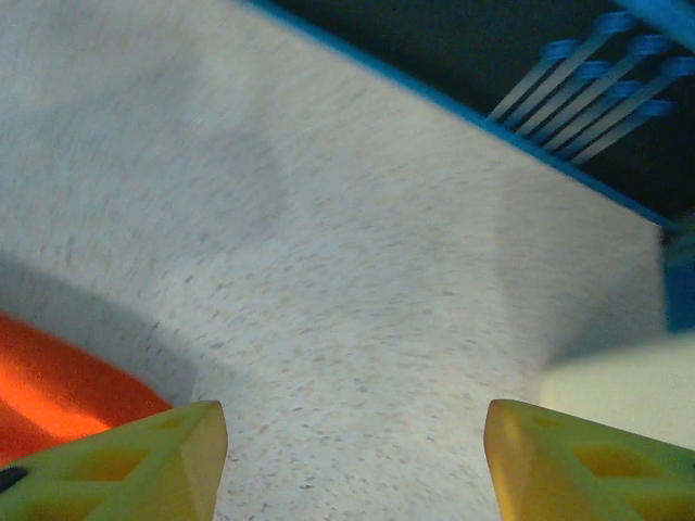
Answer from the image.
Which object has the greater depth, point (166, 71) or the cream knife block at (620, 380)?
point (166, 71)
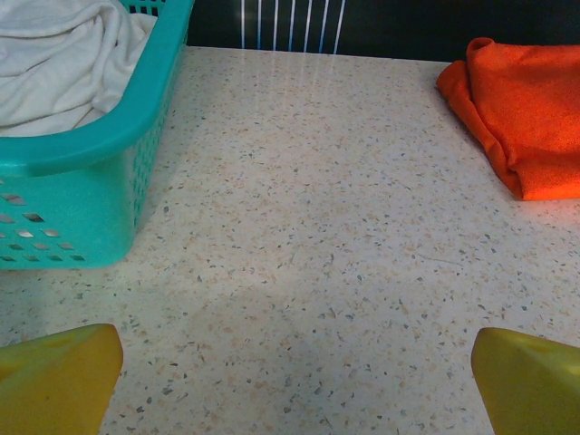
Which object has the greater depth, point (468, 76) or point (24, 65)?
point (468, 76)
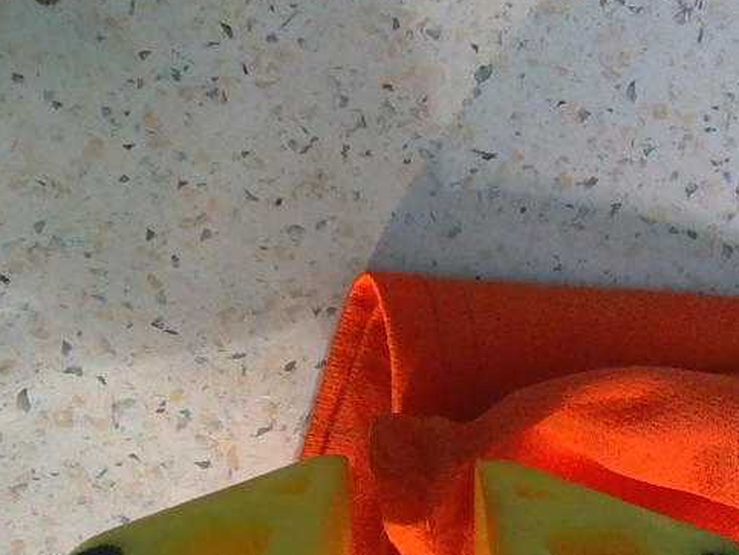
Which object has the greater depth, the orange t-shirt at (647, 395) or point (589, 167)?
point (589, 167)
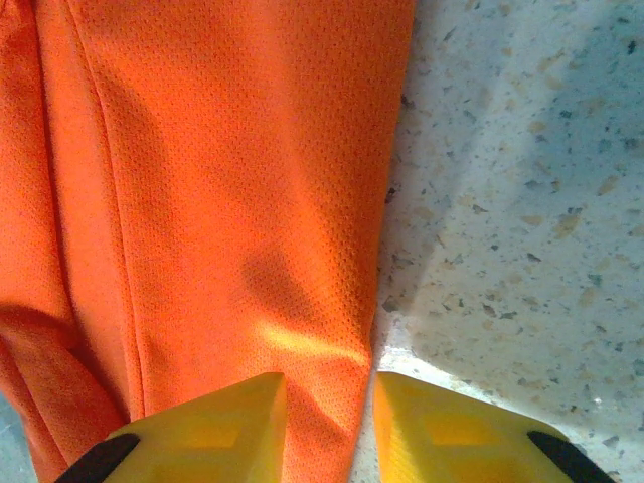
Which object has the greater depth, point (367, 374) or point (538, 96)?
point (367, 374)
